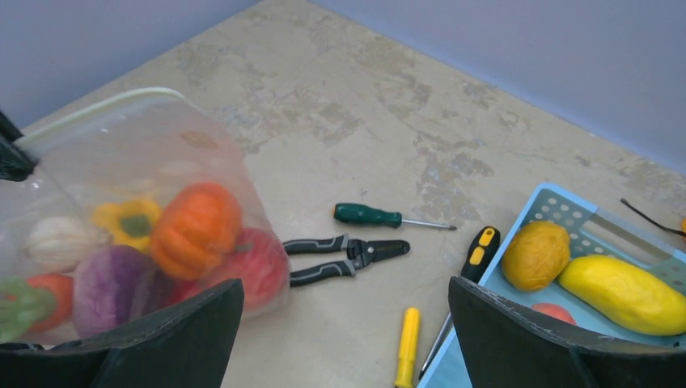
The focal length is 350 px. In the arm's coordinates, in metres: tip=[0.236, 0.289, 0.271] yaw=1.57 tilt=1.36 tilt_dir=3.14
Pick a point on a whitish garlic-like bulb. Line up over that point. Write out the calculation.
Whitish garlic-like bulb: at (63, 242)
Spot straight below the gripper: (340, 381)
Gap right in the picture: about -0.181 m
Gap up in the picture: about 0.055 m
Picture right, in the arm's axes = (cos(yaw), sin(yaw)) = (cos(1.57), sin(1.57)) = (0.001, 1.000)
Picture up, in the arm's axes = (-sin(yaw), cos(yaw)) = (-1.000, 0.001)
Move = gap right * picture right + gap up * picture up = -0.181 * (0.001, 1.000) + 0.055 * (-1.000, 0.001) = (-0.055, -0.181) m
New position = tip + move = (0.236, 0.289) + (-0.055, -0.181) = (0.181, 0.108) m
Length of the move = sqrt((-0.055)^2 + (-0.181)^2) = 0.189 m
Lined up already (within 0.02 m)? 0.189 >= 0.02, so no
